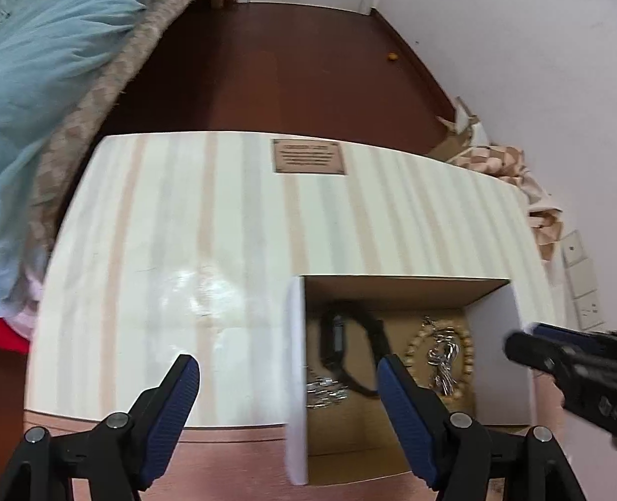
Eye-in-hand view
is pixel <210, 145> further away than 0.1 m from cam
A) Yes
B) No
A
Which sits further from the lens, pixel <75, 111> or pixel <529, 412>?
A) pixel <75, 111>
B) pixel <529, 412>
A
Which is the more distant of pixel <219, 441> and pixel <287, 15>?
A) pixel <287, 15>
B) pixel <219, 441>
A
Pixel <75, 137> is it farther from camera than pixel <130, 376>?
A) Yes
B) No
A
